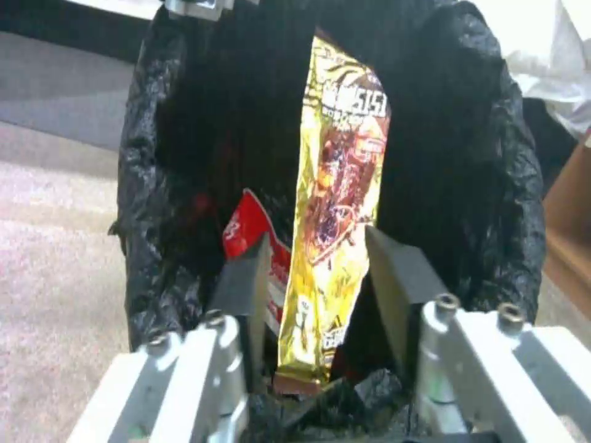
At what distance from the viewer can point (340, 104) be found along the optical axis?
0.803 ft

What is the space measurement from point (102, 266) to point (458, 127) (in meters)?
0.54

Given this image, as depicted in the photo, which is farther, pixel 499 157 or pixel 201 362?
pixel 499 157

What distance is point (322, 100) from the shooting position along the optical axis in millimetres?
244

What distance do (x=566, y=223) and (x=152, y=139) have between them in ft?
3.88

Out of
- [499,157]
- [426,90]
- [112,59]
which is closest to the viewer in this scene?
[499,157]

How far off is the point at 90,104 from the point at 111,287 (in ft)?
1.19

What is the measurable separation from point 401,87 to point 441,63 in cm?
3.3

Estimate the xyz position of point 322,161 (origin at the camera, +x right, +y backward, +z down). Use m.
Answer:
(0.022, -0.245, -0.035)

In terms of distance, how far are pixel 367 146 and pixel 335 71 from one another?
0.174 ft

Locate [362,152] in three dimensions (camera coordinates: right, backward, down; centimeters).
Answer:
(5.5, -24.7, -4.0)

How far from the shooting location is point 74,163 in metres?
0.65

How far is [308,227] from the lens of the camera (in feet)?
0.81

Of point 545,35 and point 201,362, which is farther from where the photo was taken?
point 545,35

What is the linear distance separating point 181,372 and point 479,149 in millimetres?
225

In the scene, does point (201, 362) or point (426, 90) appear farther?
point (426, 90)

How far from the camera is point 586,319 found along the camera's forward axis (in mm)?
782

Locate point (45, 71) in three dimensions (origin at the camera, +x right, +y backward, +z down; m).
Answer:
(-0.532, -0.640, -0.235)

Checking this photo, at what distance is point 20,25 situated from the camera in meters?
0.55

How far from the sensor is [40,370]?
1.240 ft

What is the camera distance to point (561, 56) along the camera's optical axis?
69.2 cm

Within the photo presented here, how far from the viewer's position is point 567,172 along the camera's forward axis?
2.797ft

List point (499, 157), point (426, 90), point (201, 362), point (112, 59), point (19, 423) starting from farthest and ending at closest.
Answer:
point (112, 59), point (19, 423), point (426, 90), point (499, 157), point (201, 362)
